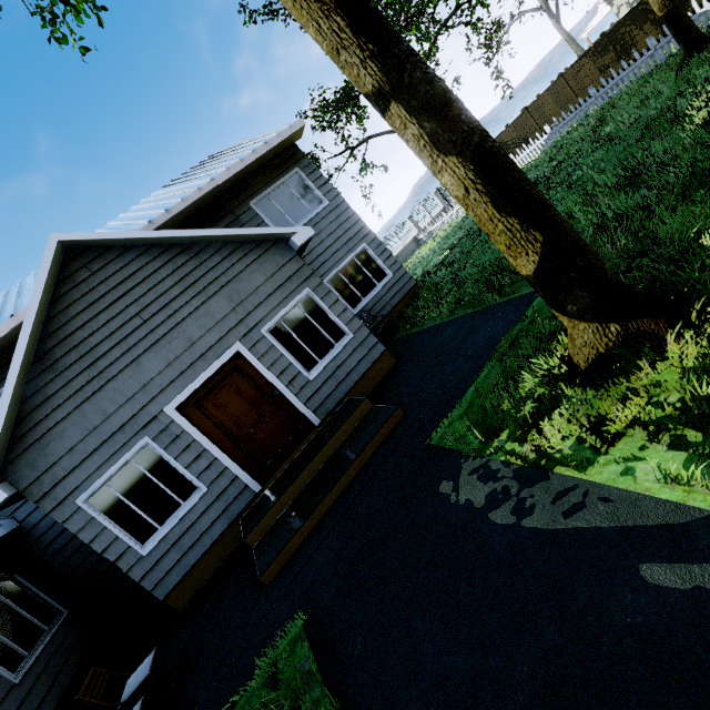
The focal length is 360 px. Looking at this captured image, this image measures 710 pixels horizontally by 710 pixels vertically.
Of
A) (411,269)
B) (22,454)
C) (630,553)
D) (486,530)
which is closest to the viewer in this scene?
(630,553)

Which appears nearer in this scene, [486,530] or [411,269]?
[486,530]

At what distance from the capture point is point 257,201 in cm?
1028

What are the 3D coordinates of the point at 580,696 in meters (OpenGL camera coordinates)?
(1.09, -1.64, -1.71)

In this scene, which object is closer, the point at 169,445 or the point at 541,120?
the point at 169,445

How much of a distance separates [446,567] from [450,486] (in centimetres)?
81

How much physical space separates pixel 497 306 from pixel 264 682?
583 cm

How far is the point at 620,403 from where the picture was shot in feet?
9.20

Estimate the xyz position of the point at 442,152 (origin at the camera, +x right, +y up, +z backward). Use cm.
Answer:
(70, 162, -285)

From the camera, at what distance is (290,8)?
278cm

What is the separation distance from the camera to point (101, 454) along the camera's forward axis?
578 centimetres

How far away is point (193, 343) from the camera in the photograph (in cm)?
646

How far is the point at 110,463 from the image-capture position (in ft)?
19.1

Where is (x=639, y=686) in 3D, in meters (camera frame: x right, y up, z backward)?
(1.28, -1.49, -1.60)

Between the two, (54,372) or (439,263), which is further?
(439,263)

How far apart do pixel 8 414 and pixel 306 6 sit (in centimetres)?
646

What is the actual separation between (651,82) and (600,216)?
914 cm

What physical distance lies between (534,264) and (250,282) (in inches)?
210

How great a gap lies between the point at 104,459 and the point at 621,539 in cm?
677

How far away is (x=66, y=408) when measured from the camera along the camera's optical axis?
18.7 ft

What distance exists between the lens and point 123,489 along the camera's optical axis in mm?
5871

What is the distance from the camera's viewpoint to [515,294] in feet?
19.6

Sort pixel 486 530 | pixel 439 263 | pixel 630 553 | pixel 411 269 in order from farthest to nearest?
pixel 411 269 → pixel 439 263 → pixel 486 530 → pixel 630 553
